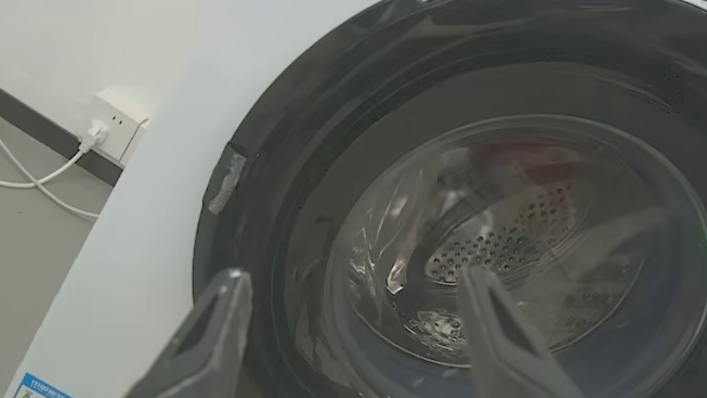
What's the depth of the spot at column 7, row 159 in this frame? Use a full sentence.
The spot at column 7, row 159 lies at roughly 1000 mm from the camera.
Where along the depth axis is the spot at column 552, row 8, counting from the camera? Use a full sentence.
The spot at column 552, row 8 is at a depth of 336 mm.
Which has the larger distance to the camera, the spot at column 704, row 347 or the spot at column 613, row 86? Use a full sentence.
Of the spot at column 704, row 347 and the spot at column 613, row 86, the one sitting further away is the spot at column 704, row 347.
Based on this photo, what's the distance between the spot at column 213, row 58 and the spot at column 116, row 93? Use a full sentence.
The real-world distance between the spot at column 213, row 58 and the spot at column 116, row 93 is approximately 807 mm.
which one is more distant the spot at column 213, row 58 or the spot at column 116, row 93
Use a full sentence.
Between the spot at column 213, row 58 and the spot at column 116, row 93, the one lying at greater depth is the spot at column 116, row 93.
